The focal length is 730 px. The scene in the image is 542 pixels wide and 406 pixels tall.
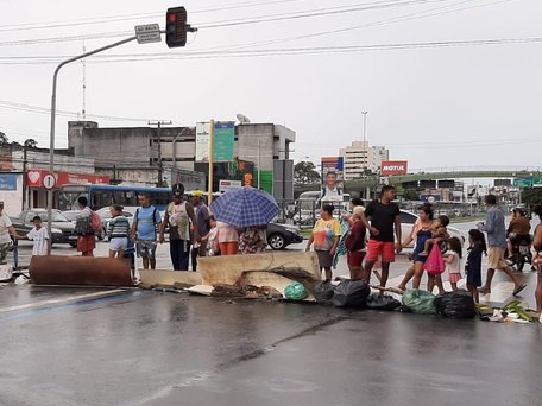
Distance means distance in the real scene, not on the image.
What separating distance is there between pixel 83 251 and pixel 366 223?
266 inches

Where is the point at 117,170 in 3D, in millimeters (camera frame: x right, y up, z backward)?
(-16271, 3446, -76148)

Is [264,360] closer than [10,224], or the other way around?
[264,360]

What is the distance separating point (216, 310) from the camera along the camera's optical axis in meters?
11.0

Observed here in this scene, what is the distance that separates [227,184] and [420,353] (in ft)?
127

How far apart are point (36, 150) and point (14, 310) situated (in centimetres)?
5629

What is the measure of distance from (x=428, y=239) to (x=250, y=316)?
144 inches

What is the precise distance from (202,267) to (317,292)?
2224mm

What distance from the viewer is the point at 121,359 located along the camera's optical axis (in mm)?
7294

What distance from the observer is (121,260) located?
13.6 m

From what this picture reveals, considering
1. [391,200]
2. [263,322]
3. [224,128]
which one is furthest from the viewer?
[224,128]

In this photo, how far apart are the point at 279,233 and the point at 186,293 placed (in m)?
14.8

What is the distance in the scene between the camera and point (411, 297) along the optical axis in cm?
1101

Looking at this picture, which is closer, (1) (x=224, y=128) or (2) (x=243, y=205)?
(2) (x=243, y=205)

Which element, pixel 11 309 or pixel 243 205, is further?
pixel 243 205

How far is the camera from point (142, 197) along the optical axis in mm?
14592

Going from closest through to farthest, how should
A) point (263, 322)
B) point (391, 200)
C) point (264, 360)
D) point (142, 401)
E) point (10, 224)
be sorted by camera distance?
1. point (142, 401)
2. point (264, 360)
3. point (263, 322)
4. point (391, 200)
5. point (10, 224)

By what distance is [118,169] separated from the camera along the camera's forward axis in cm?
7640

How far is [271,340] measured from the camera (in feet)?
28.1

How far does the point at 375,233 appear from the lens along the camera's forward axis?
12439mm

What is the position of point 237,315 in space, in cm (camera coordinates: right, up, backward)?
(-50, -161, -1054)

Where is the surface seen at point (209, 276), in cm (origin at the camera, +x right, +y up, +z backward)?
(-108, -128, -1278)

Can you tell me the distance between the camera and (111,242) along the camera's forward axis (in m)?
15.0
